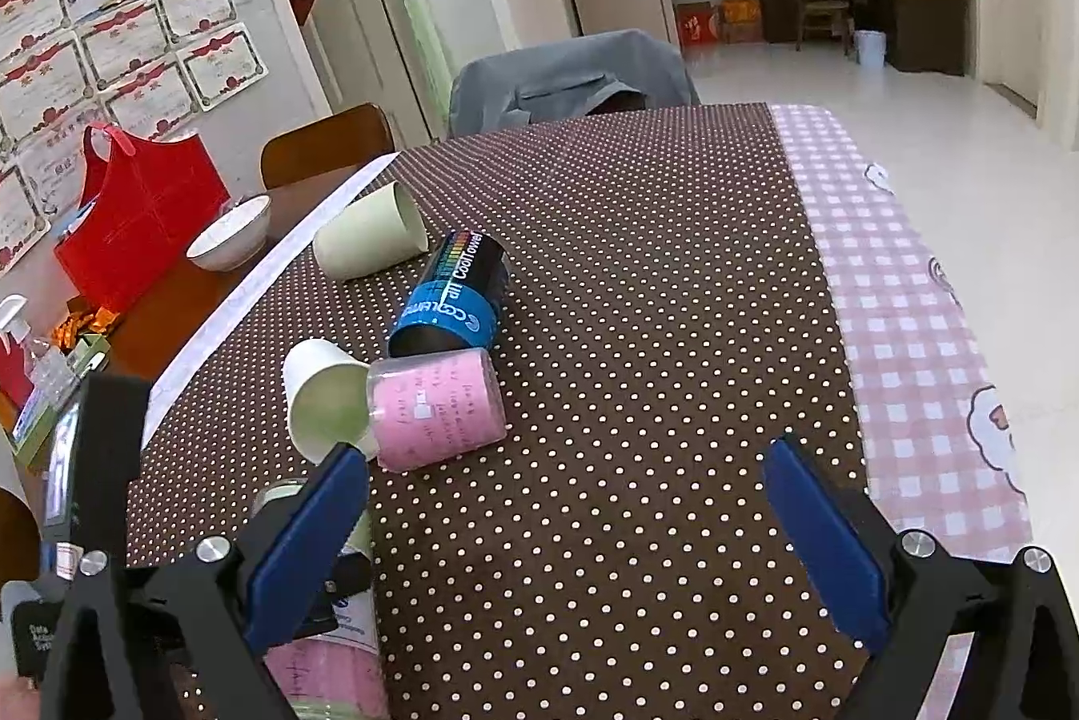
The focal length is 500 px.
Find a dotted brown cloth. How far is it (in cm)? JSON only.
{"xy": [604, 625], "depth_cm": 18.6}
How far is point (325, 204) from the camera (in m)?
0.697
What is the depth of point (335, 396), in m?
0.282
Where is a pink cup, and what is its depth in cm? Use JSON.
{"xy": [435, 408], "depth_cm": 25.0}
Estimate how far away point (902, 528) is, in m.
0.177
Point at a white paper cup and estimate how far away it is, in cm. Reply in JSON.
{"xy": [378, 231], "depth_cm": 44.2}
